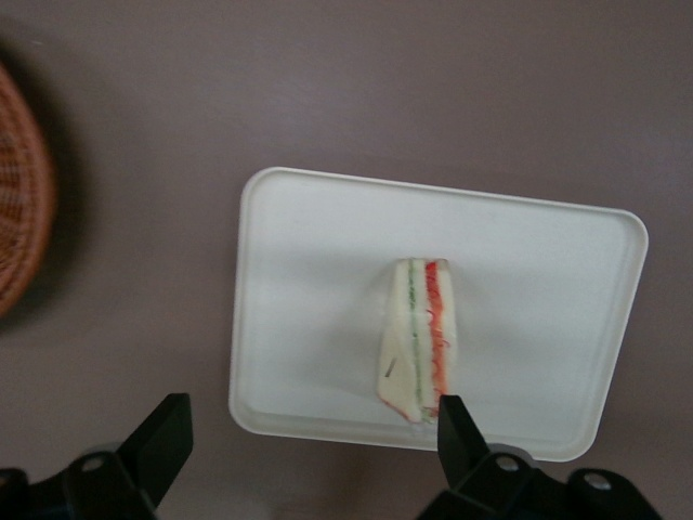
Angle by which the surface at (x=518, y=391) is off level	0°
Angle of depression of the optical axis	79°
